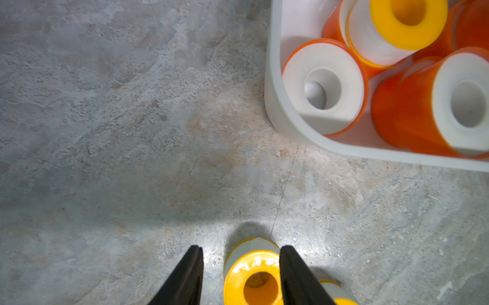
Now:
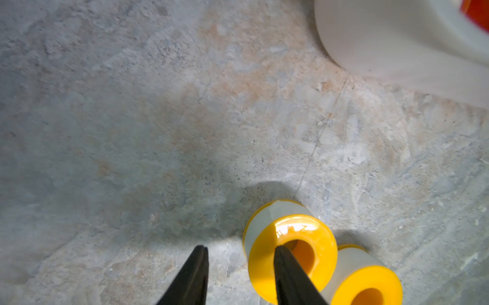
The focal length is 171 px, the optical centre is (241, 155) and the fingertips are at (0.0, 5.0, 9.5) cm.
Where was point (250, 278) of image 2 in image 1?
out of view
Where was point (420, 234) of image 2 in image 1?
[388, 266]
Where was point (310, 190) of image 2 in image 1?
[281, 234]
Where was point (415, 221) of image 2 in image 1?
[380, 255]
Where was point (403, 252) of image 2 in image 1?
[375, 285]
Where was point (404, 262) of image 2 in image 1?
[378, 295]
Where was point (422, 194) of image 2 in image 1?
[382, 230]
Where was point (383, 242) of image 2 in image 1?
[354, 276]
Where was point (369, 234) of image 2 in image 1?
[339, 269]
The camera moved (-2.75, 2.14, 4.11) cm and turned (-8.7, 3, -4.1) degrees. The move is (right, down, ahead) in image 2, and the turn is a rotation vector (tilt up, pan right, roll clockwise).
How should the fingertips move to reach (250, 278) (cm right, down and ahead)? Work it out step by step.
In image 1: out of view, so can't triangulate
Depth ≈ 9.4 cm
Right of the camera ≈ 0.5 cm
Down from the camera ≈ 6.4 cm
Offset = (right, down, depth) − fingertips = (0.5, 6.4, 9.4) − (0.0, 5.0, 9.5) = (0.5, 1.4, -0.1) cm
Between the fingers? maybe
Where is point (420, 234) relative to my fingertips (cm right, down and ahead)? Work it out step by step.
In image 1: (388, 266)
Lens distortion: small
Corrected for the turn = (388, 266) rotated by (8.7, -3, 4.1) degrees = (356, 237)
Disparity in x = 356 − 420 = -64 px
Pixels from centre = 356 − 241 = 115 px
Depth = (focal length × move right − pixels from centre × move ahead) / disparity = (171 × (-2.75) − 115 × 4.11) / (-64) = (-470.25 − 472.65) / (-64) = -942.9 / (-64) = 14.7 cm
Right of the camera ≈ 15.4 cm
Down from the camera ≈ 6.4 cm
Offset = (right, down, depth) − fingertips = (15.4, 6.4, 14.7) − (0.0, 5.0, 9.5) = (15.4, 1.4, 5.2) cm
Between the fingers? no
